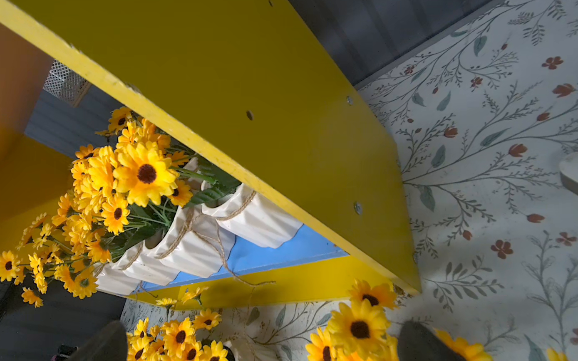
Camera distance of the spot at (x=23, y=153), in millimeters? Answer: 465
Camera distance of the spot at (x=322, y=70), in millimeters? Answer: 292
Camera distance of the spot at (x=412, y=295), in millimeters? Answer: 326
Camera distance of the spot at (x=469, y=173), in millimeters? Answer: 346
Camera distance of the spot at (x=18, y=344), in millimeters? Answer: 630
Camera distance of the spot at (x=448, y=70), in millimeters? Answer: 429
